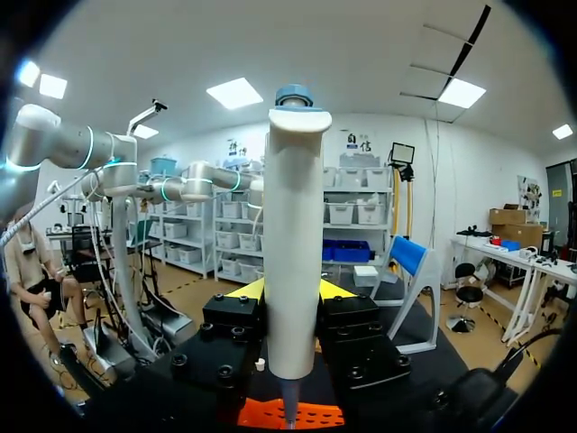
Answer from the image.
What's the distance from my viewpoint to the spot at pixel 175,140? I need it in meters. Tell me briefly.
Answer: The spot at pixel 175,140 sits about 3.62 m away.
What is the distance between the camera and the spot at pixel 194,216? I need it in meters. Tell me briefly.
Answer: It's roughly 2.67 m from the lens.
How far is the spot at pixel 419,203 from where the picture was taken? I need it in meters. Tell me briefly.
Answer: It's roughly 2.30 m from the lens.
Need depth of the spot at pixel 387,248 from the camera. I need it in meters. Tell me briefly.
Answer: I'd say 2.32 m.
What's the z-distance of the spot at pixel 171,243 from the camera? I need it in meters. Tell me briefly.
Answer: 3.16 m from the camera.
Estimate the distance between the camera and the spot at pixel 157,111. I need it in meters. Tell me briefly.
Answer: Roughly 0.64 m from the viewpoint.
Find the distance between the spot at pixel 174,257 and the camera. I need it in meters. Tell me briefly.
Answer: About 2.91 m.
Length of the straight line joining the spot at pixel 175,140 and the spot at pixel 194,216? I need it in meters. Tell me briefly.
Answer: I get 2.32 m.
